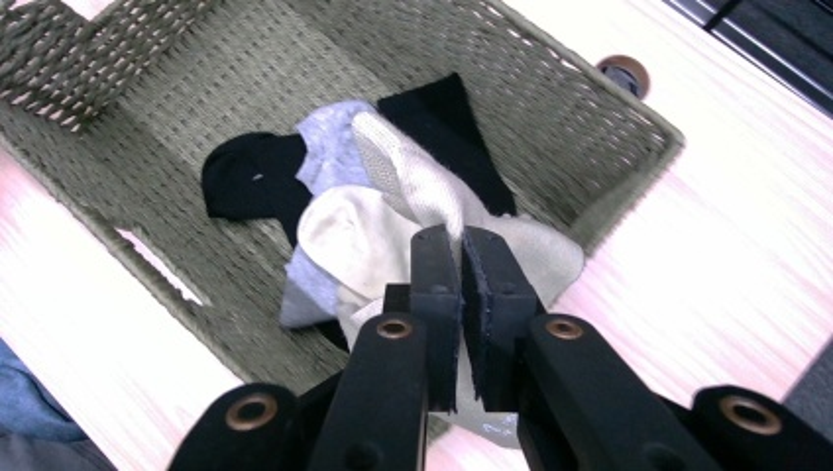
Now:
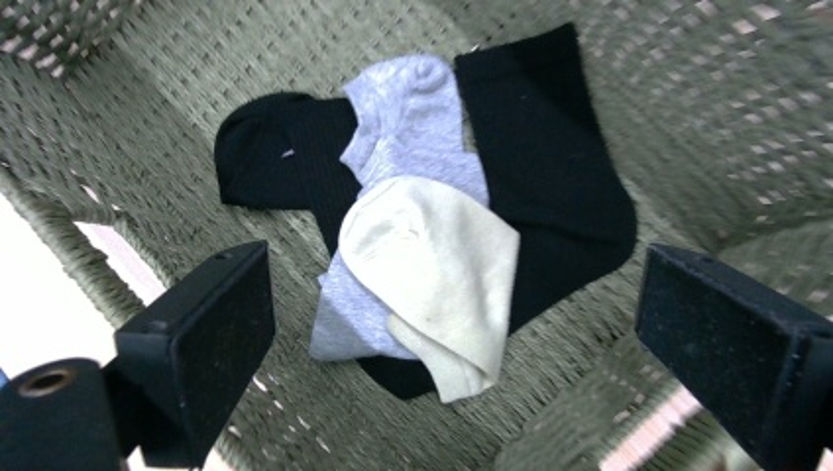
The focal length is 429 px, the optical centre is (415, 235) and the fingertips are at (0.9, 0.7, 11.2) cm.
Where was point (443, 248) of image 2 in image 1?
[372, 232]
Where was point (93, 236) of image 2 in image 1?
[123, 233]
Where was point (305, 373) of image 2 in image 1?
[279, 339]
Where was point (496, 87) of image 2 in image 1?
[408, 119]
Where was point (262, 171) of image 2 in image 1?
[238, 191]
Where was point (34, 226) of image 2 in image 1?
[87, 225]
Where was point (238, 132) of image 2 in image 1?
[219, 164]
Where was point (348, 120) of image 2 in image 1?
[301, 150]
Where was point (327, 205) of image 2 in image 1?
[288, 211]
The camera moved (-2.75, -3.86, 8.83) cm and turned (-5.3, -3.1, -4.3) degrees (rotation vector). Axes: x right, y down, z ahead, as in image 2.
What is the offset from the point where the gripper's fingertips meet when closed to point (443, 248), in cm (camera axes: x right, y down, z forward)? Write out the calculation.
Match in image 1: (372, 232)
Lens distortion: small
With the camera's turn undone = (372, 232) rotated by (5.3, 3.1, 4.3) degrees = (397, 190)
Shift in y = 190 - 248 = -58 px
Pixels from centre = 190 - 235 = -45 px
Depth = (focal length · move down - pixels from centre · move ahead) / shift = (429 · (-3.86) - (-45) · 8.83) / (-58) = (-1655.94 - (-397.35)) / (-58) = -1258.59 / (-58) = 21.7 cm
Right of the camera = (x - centre x) · depth / focal length = (443 - 415) · 21.7 / 429 = 1.4 cm
Down from the camera = (y - centre y) · depth / focal length = (248 - 235) · 21.7 / 429 = 0.7 cm
From the fingertips = (right, down, depth) - fingertips = (1.4, 0.7, 21.7) - (0.9, 0.7, 11.2) = (0.5, 0.0, 10.5) cm
Would closing now pinch that exact spot? no
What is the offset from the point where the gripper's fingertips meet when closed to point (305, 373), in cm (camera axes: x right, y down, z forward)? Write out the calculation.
Match in image 1: (279, 339)
Lens distortion: small
With the camera's turn undone = (279, 339) rotated by (5.3, 3.1, 4.3) degrees = (300, 287)
Shift in y = 287 - 373 = -86 px
Pixels from centre = 287 - 235 = 52 px
Depth = (focal length · move down - pixels from centre · move ahead) / shift = (429 · (-3.86) - 52 · 8.83) / (-86) = (-1655.94 - 459.16) / (-86) = -2115.1 / (-86) = 24.6 cm
Right of the camera ≈ -6.4 cm
Down from the camera ≈ 8.1 cm
From the fingertips = (right, down, depth) - fingertips = (-6.4, 8.1, 24.6) - (0.9, 0.7, 11.2) = (-7.3, 7.4, 13.4) cm
Would closing now pinch that exact spot? no
